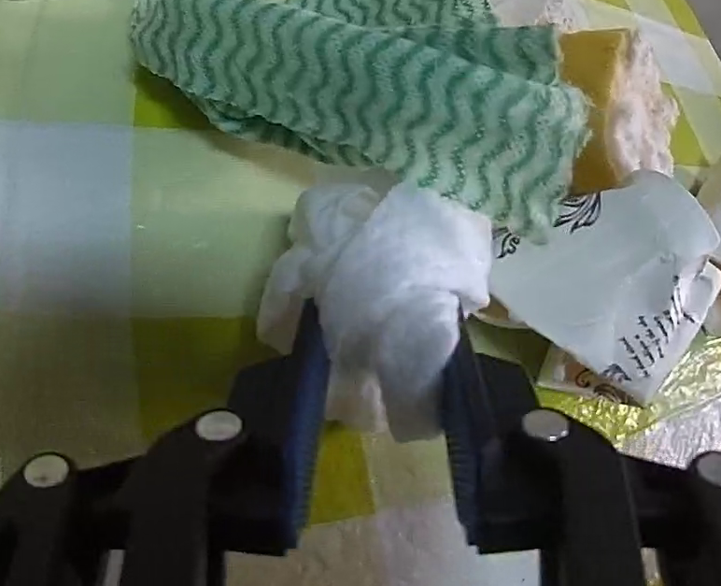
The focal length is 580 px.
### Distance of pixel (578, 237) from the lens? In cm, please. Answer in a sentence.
It's about 15.0 centimeters away.

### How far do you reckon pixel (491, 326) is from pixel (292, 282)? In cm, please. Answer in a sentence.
I'd say 7.2 centimeters.

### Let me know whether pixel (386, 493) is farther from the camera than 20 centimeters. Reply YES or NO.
NO

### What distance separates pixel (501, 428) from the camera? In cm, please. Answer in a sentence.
I'd say 8.7 centimeters.

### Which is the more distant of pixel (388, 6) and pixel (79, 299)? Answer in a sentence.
It's pixel (388, 6).

